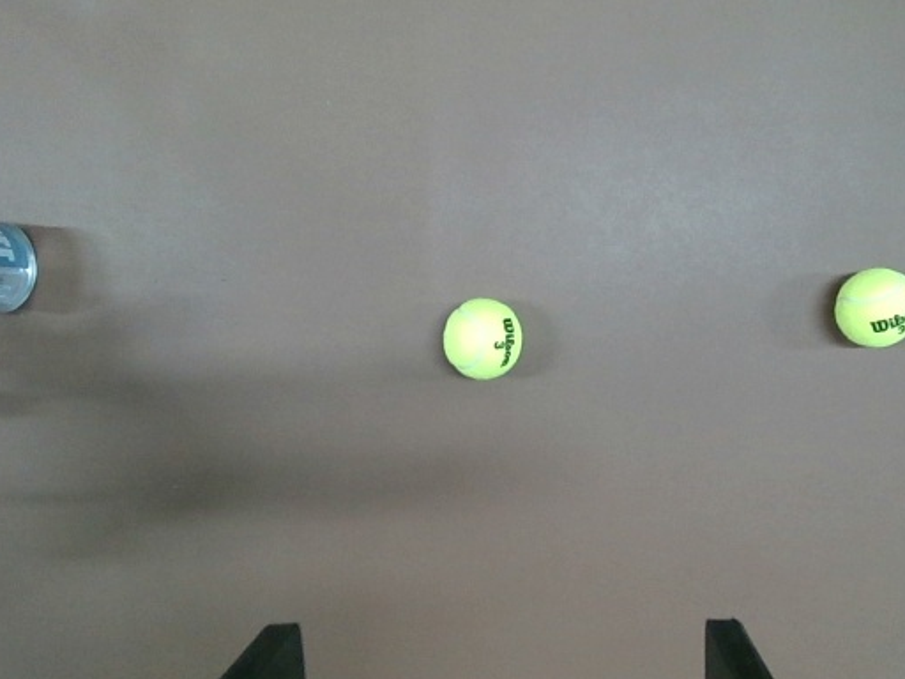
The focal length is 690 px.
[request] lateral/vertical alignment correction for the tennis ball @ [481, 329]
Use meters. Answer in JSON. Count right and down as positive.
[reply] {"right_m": -0.041, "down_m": -0.058}
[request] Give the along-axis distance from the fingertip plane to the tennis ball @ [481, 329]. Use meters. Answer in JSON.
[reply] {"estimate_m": 0.403}
